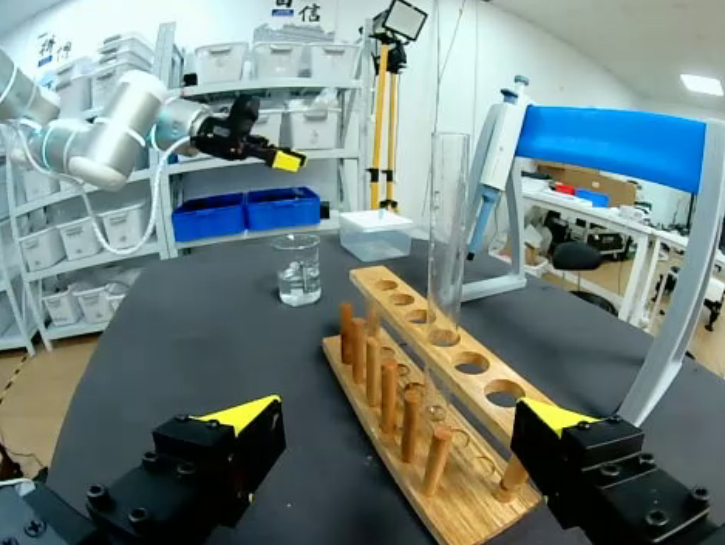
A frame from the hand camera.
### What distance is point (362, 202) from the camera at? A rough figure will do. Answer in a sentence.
The camera is 1.9 m from point (362, 202).

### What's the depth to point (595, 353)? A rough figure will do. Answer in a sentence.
It's roughly 0.3 m from the lens.

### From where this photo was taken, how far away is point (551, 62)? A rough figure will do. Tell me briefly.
Estimated at 2.7 m.

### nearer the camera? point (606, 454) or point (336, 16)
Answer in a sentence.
Point (606, 454) sits closer.

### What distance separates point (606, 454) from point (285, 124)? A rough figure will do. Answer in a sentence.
It comes to 1.9 m.

